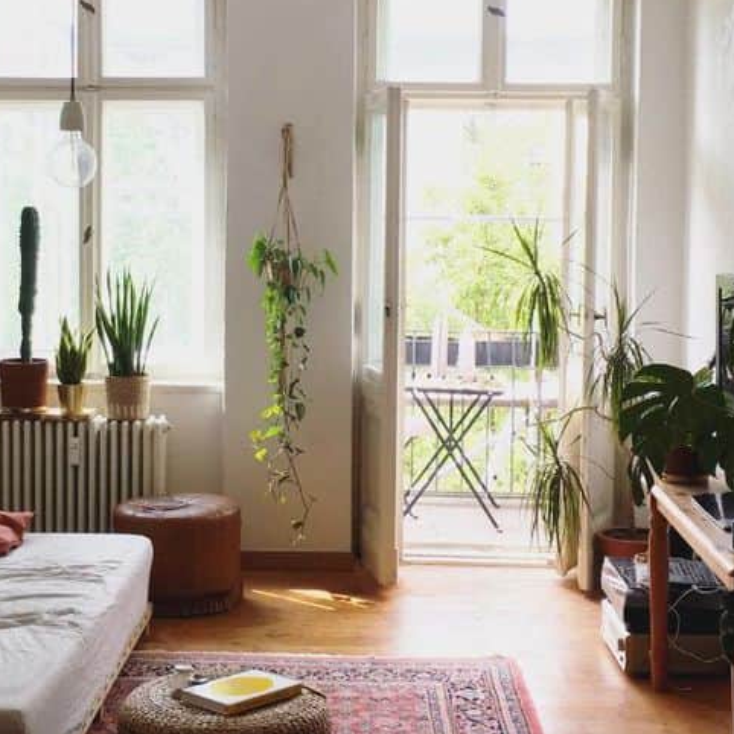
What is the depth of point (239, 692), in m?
3.93
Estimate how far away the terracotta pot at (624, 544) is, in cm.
585.2
